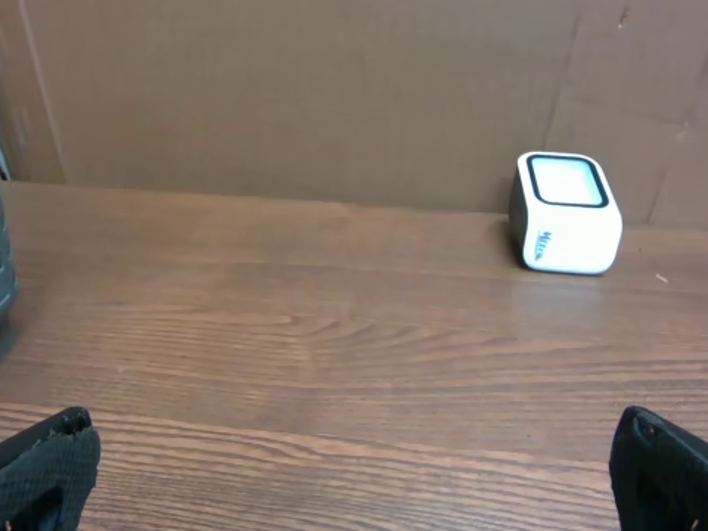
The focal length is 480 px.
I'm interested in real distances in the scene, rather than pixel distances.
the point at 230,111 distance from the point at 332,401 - 42.1 cm
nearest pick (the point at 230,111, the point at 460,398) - The point at 460,398
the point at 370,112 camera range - 58.1 cm
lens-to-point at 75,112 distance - 62.9 cm
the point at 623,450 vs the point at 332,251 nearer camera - The point at 623,450
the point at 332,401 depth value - 32.7 cm
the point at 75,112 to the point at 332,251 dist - 42.0 cm
